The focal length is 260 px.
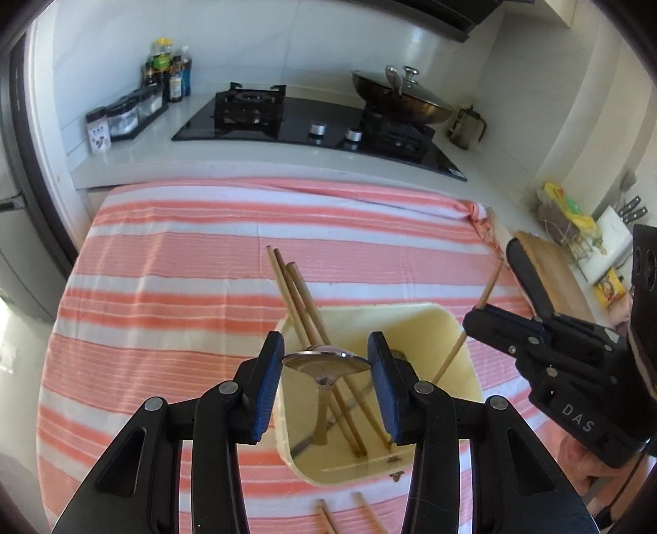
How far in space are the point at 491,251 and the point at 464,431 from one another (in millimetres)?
585

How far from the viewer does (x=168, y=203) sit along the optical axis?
38.6 cm

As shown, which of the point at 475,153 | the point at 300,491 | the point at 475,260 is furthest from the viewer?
the point at 475,153

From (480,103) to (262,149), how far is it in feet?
3.078

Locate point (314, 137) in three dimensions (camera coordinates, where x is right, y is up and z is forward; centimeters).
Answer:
(-3.2, 30.3, 54.8)

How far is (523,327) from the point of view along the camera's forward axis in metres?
0.119

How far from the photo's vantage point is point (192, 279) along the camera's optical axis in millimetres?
315

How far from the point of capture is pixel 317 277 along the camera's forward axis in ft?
1.199

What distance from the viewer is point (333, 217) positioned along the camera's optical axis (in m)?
0.453

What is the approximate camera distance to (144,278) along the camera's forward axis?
0.966ft

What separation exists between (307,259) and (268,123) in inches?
16.18

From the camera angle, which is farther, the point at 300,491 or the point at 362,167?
the point at 362,167

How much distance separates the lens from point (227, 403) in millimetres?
65

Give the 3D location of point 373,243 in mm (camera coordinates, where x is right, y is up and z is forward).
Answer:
(77, 40, 436)

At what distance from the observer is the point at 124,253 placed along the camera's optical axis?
31.0 centimetres

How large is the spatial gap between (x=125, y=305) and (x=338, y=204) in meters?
0.390

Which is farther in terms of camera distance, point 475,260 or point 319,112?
point 319,112
